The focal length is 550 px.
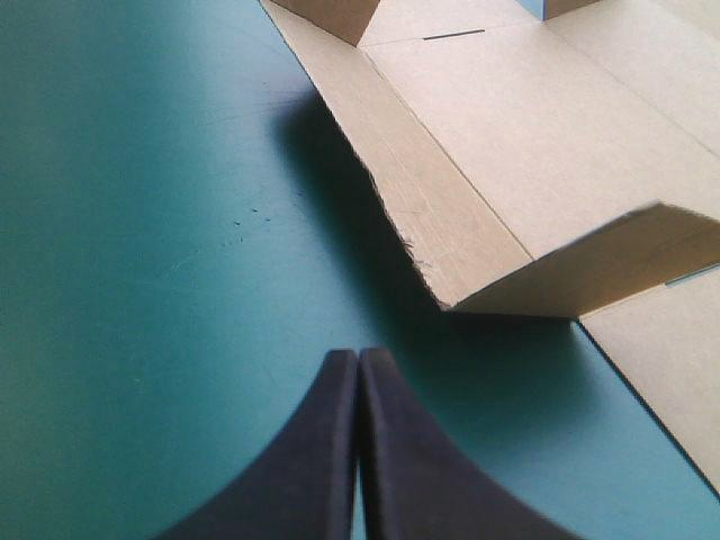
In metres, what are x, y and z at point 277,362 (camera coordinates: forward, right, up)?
(0.242, -0.034, -0.052)

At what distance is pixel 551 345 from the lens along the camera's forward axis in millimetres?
256

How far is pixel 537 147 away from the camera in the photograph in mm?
355

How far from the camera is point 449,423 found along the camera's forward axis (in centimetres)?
22.8

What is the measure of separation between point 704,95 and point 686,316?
216 millimetres

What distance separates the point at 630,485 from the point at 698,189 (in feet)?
0.65

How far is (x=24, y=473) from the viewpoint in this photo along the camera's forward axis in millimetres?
205

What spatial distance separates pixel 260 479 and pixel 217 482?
153mm

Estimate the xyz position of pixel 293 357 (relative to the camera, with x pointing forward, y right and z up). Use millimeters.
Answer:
(244, -27, -50)

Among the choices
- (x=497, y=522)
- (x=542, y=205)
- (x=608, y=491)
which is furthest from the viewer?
(x=542, y=205)

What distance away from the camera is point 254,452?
21.5cm

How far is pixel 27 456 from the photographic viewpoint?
0.21 metres

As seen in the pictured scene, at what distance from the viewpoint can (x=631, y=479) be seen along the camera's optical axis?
21.7 centimetres

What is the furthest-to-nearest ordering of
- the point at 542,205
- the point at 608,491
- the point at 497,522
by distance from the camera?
the point at 542,205
the point at 608,491
the point at 497,522

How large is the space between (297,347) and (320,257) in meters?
0.05

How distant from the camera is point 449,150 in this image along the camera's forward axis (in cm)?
34.8

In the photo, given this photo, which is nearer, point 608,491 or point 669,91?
point 608,491

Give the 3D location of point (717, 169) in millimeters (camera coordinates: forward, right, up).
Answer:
(350, 225, 46)

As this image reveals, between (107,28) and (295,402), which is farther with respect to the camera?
(107,28)

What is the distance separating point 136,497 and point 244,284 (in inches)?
4.00

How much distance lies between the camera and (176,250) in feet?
0.92

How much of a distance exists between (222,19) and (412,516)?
45.2cm
